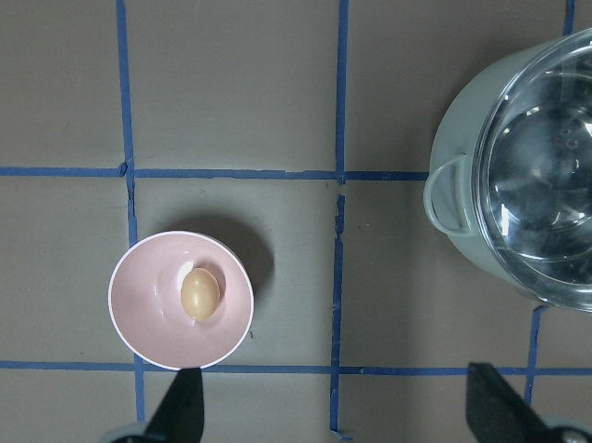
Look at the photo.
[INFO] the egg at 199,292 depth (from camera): 47.2 centimeters
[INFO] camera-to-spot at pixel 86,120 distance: 48.3 centimeters
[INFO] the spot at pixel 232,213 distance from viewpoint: 49.9 centimeters
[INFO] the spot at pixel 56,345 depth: 52.5 centimeters
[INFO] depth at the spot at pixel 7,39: 46.9 centimeters
